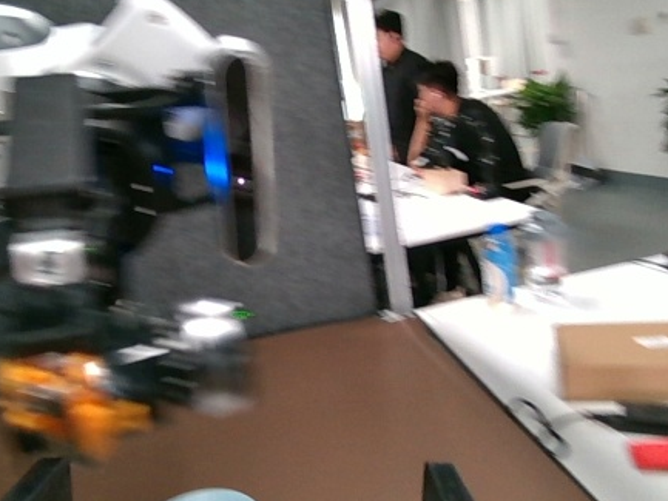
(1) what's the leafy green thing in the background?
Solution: it's a plant.
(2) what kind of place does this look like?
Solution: an office or lab
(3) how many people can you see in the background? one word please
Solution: two
(4) So how far away from us is the spot at (x=74, y=401) in this picture?
Solution: The scene depth at the spot at (x=74, y=401) is 177 mm.
(5) From the spot at (x=74, y=401), how far is point (x=381, y=161)?
Solution: Measured point to point, the spot at (x=74, y=401) and point (x=381, y=161) are 1207 mm apart.
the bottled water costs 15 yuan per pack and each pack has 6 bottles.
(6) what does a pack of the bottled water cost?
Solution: 15 yuan
